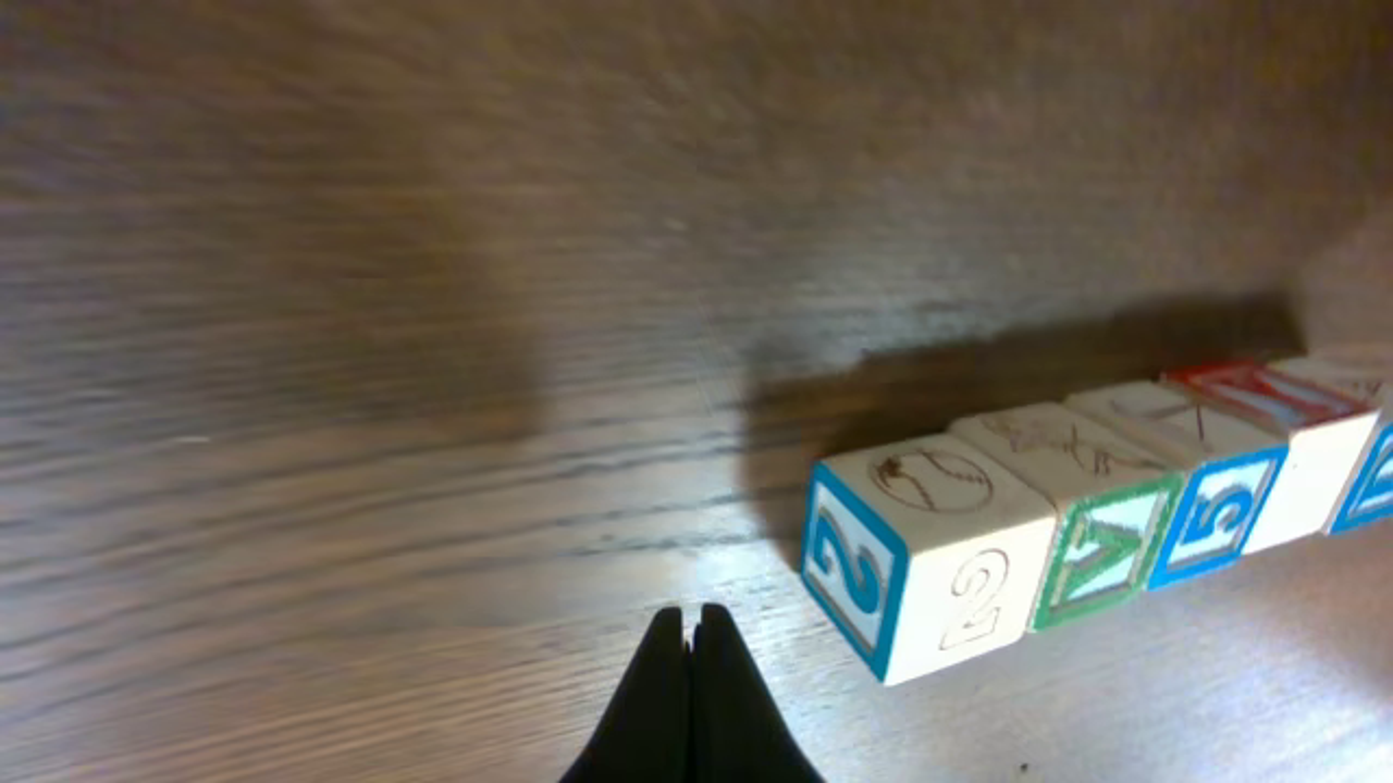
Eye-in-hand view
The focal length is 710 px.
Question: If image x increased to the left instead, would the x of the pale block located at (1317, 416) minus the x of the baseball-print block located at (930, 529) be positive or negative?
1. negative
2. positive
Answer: 1

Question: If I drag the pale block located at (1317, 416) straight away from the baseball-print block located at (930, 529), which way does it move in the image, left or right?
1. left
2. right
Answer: 2

